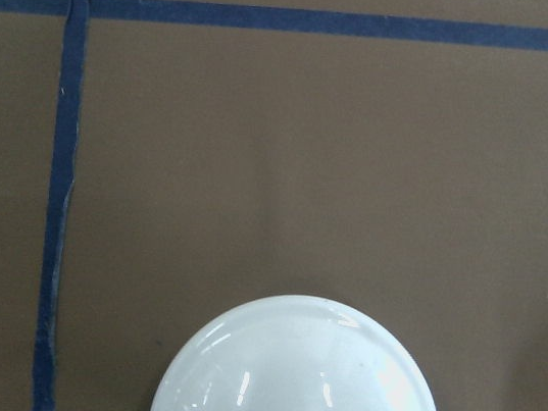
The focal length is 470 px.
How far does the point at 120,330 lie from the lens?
7.26 inches

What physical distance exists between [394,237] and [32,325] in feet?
0.48

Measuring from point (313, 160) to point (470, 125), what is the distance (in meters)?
0.07

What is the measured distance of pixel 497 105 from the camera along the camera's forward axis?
19.6 cm

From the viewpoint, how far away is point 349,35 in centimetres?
19.7

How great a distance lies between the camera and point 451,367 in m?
0.19

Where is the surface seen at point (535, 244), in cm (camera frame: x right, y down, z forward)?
(10.6, 1.6, 19.2)

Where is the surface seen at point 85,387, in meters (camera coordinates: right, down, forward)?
(-0.073, 0.071, 0.182)

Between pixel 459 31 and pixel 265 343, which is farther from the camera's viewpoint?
pixel 459 31

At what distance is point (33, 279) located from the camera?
0.609 feet

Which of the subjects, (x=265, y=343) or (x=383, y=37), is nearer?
(x=265, y=343)

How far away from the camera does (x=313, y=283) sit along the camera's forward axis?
0.616 ft

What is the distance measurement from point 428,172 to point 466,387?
8.7 centimetres

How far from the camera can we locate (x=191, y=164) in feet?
0.63

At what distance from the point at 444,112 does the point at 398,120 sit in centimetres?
1.9

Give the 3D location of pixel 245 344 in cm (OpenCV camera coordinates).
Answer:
(-1.1, 5.2, 17.6)

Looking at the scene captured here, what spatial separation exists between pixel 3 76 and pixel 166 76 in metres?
0.07

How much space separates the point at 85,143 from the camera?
19.1cm

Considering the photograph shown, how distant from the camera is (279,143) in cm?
19.3

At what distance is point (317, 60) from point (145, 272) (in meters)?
0.11
